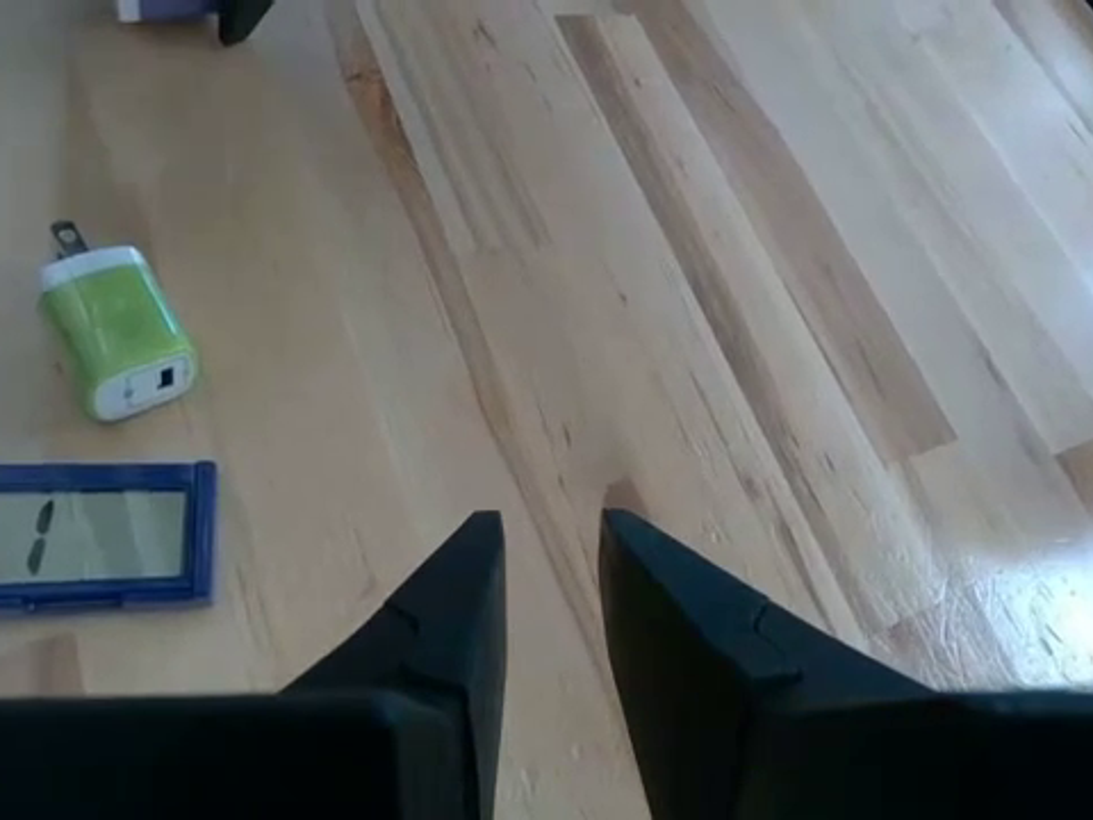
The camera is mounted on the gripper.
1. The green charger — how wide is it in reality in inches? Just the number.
1.0
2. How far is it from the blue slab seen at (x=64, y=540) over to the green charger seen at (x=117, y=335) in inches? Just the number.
2.0
